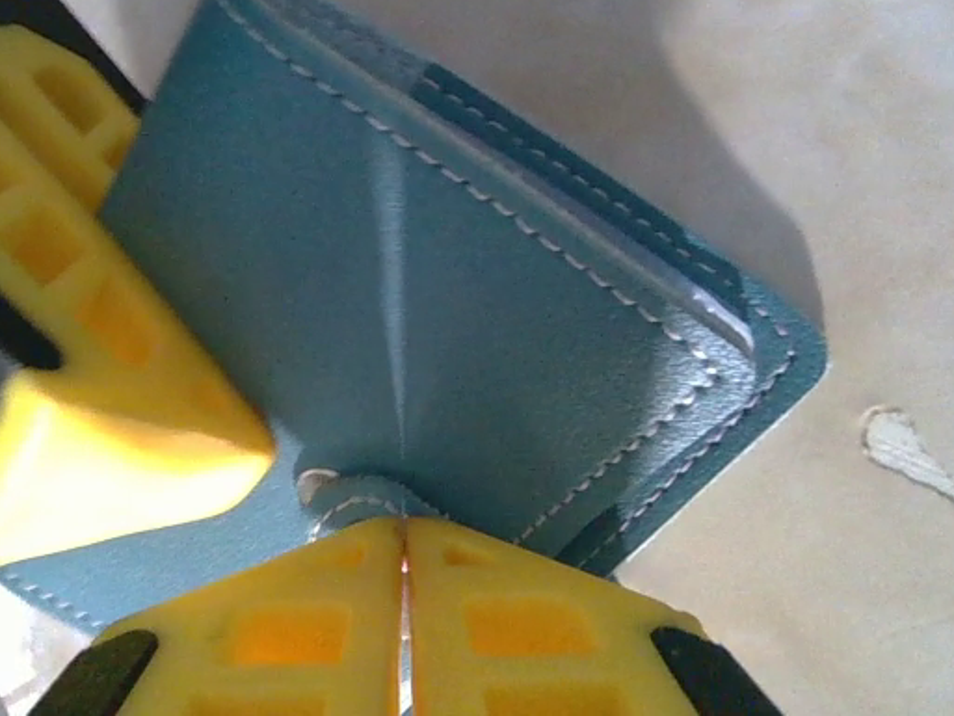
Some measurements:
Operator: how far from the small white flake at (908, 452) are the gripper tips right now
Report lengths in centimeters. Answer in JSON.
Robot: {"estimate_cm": 6}
